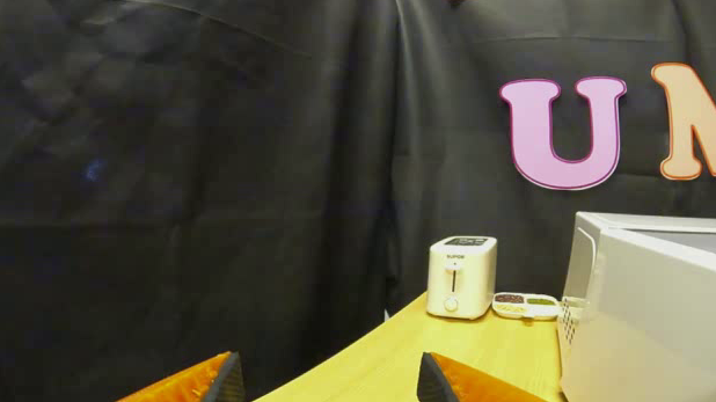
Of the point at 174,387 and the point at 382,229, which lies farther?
the point at 382,229

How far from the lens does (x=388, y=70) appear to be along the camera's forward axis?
988mm

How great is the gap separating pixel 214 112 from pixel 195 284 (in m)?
0.322

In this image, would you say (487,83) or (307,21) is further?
(487,83)

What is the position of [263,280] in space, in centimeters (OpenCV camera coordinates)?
(-17.6, 17.3, 66.8)

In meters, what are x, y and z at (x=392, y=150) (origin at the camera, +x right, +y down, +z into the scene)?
(0.098, -0.162, 1.030)

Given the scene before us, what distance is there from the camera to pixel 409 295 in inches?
41.00

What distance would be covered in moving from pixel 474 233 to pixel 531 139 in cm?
31.2

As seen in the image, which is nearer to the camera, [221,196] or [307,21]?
[221,196]

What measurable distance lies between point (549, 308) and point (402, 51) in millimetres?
880

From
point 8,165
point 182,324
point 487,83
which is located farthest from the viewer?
point 487,83

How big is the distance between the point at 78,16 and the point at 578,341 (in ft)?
2.731

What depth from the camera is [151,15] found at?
439mm

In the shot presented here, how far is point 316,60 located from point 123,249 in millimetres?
588

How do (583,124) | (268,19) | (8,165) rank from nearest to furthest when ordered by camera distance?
1. (8,165)
2. (268,19)
3. (583,124)

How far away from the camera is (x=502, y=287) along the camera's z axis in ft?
2.965

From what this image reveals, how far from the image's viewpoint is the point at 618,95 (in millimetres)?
687

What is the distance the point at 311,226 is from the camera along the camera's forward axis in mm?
772

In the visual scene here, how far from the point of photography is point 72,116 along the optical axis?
368 millimetres

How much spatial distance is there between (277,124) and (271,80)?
0.099 meters

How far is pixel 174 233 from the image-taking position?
0.511 m

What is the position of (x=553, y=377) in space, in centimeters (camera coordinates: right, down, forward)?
(29.7, 29.4, 43.8)

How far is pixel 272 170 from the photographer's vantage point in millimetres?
676
